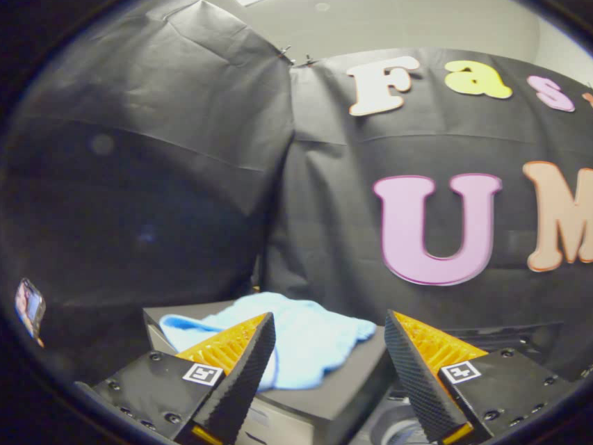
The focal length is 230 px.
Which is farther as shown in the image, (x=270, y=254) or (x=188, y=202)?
(x=270, y=254)

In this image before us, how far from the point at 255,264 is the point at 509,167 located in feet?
2.51

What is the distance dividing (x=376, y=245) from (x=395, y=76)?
652mm

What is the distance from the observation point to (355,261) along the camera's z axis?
556mm

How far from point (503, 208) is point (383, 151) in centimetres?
36.0

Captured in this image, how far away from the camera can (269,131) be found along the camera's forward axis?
66.4 centimetres

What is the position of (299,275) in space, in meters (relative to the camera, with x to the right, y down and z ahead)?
(0.007, 0.170, 0.622)

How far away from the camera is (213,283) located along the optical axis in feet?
1.76

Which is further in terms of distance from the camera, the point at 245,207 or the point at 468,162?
the point at 245,207

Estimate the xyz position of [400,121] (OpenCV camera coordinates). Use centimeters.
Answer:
(28.2, -33.9, 54.5)

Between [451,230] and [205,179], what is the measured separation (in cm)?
58.7

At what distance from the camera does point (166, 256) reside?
439 millimetres

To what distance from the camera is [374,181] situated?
1.850 ft

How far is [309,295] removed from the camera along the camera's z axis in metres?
0.60

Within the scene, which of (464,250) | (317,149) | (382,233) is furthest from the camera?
(317,149)

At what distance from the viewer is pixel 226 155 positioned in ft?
1.78

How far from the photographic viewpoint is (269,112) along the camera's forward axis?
0.67 meters
